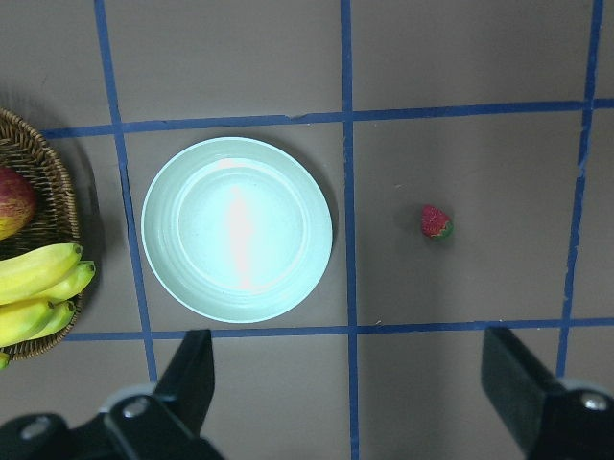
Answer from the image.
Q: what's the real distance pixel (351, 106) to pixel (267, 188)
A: 119 millimetres
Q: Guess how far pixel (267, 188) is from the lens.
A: 466 millimetres
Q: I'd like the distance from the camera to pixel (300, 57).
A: 442 millimetres
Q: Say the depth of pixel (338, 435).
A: 549 millimetres
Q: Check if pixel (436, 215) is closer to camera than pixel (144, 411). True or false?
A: false
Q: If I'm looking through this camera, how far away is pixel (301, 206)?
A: 467 millimetres
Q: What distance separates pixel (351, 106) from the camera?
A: 452 millimetres
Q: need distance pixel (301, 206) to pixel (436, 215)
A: 137 millimetres
